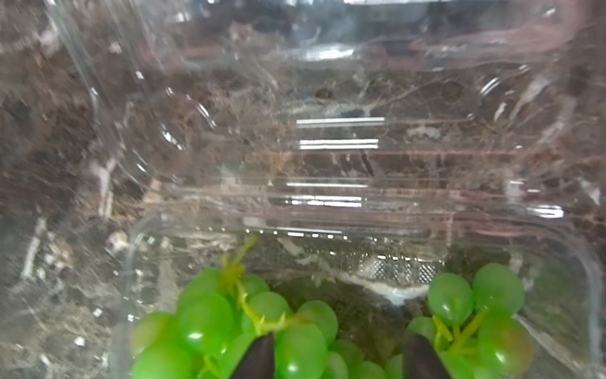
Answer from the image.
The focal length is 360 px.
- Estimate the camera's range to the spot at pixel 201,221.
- 21.6 centimetres.
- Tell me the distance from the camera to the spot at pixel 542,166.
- 15.2 centimetres.
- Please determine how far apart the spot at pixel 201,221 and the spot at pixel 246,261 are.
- 3.7 centimetres.
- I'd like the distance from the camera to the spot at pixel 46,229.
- 26.0 centimetres.
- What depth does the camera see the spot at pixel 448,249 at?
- 16.5 centimetres.
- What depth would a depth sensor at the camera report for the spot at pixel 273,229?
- 19.8 centimetres.
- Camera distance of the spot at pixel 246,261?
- 20.3 centimetres.
